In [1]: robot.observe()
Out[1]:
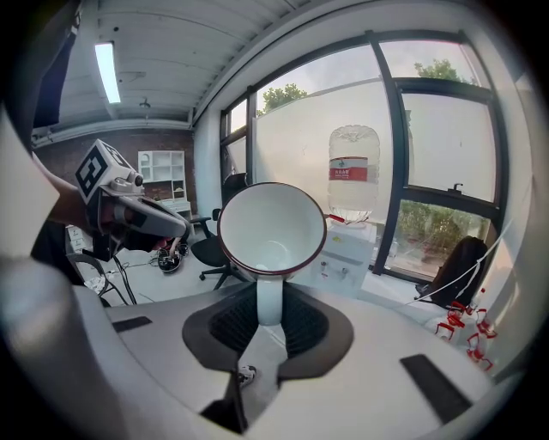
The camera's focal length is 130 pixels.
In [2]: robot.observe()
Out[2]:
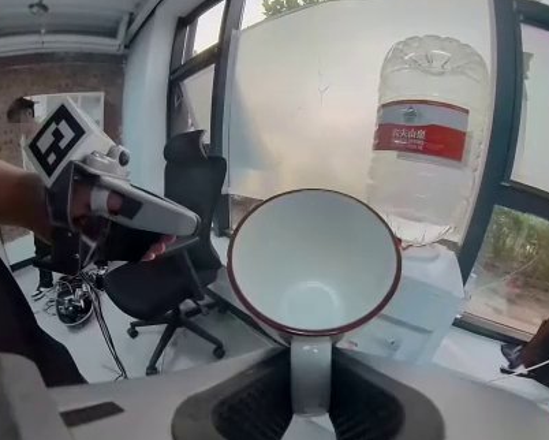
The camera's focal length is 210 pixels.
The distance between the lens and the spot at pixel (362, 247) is 10 cm.
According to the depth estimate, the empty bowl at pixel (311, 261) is 11 cm from the camera.
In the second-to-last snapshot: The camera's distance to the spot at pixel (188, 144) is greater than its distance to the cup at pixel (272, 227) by 247 cm.
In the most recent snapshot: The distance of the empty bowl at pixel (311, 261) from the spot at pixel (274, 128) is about 134 cm.
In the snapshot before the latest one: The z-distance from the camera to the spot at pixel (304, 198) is 11 cm.
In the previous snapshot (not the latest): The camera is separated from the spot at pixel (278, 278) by 9 cm.
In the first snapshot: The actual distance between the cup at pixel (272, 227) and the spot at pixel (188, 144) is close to 367 cm.
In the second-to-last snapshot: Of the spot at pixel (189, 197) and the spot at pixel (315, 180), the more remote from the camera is the spot at pixel (189, 197).
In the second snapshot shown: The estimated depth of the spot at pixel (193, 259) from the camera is 109 cm.
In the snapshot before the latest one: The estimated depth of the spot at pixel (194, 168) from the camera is 280 cm.
